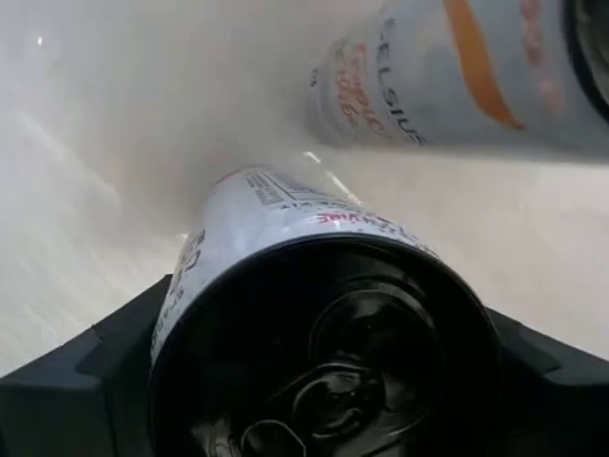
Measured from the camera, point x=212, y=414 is 6.8 cm away.
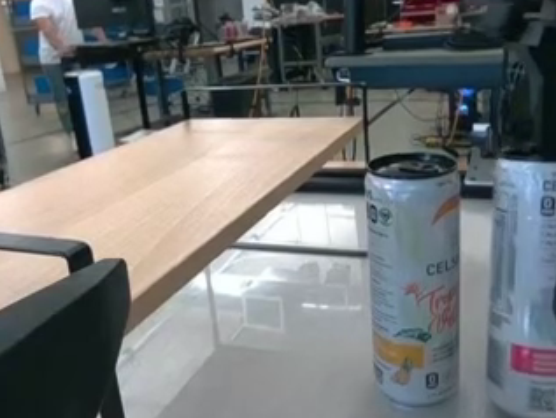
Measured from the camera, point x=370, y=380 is 41.2 cm away.
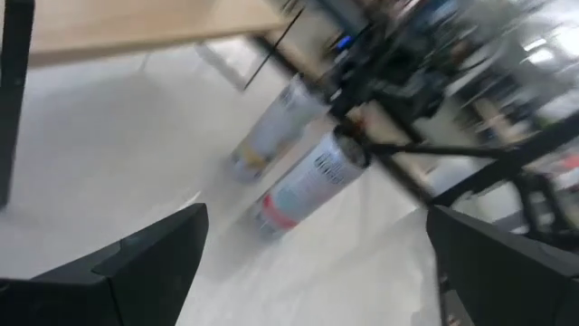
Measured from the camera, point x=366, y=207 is 58.8 cm away.
